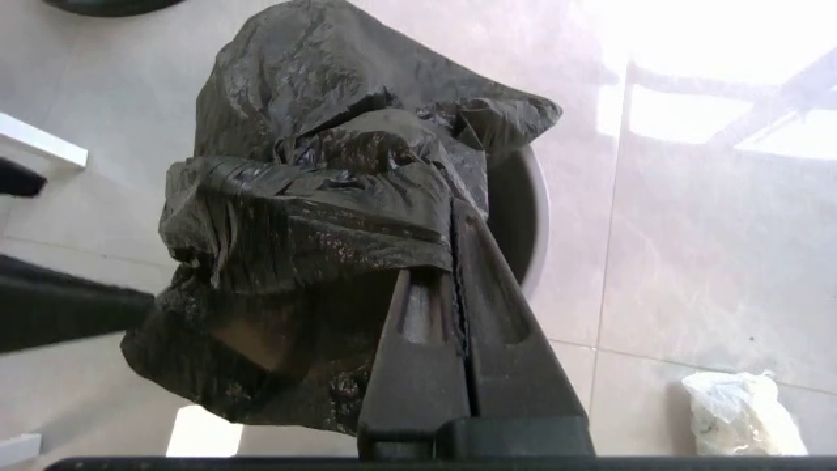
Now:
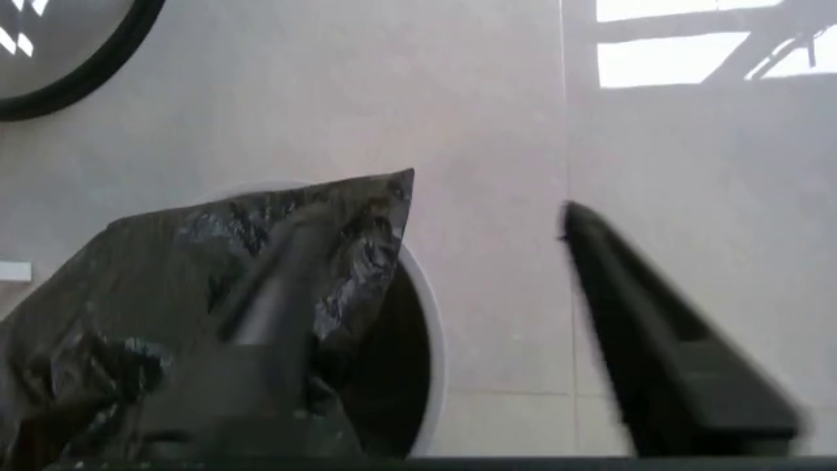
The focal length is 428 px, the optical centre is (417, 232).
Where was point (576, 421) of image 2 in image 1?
[594, 372]
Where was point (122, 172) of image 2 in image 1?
[193, 81]
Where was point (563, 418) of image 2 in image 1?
[583, 367]
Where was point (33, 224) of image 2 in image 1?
[96, 116]
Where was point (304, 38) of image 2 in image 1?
out of view
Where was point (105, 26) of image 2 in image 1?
out of view
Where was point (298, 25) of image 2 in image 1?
out of view
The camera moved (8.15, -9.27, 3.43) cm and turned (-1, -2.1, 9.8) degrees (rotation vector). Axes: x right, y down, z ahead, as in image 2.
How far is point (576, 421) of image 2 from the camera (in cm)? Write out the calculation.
In image 1: (594, 372)
Lens distortion: small
Without the rotation = (594, 372) rotated by (1, 2.1, -9.8) degrees = (633, 332)
Shift in y = 332 − 421 = -89 px
Pixels from centre = 332 − 232 = 100 px
Depth = (focal length × move down − pixels from centre × move ahead) / shift = (428 × (-9.27) − 100 × 3.43) / (-89) = (-3967.56 − 343) / (-89) = -4310.56 / (-89) = 48.4 cm
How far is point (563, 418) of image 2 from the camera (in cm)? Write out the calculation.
In image 1: (583, 367)
Lens distortion: small
Without the rotation = (583, 367) rotated by (1, 2.1, -9.8) degrees = (621, 329)
Shift in y = 329 − 418 = -89 px
Pixels from centre = 329 − 232 = 97 px
Depth = (focal length × move down − pixels from centre × move ahead) / shift = (428 × (-9.27) − 97 × 3.43) / (-89) = (-3967.56 − 332.71) / (-89) = -4300.27 / (-89) = 48.3 cm
